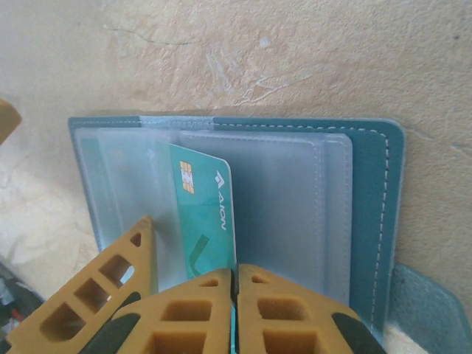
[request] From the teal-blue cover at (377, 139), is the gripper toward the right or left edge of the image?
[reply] left
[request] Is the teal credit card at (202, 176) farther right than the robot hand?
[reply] no
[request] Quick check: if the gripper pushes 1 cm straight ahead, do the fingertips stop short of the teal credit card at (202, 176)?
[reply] yes
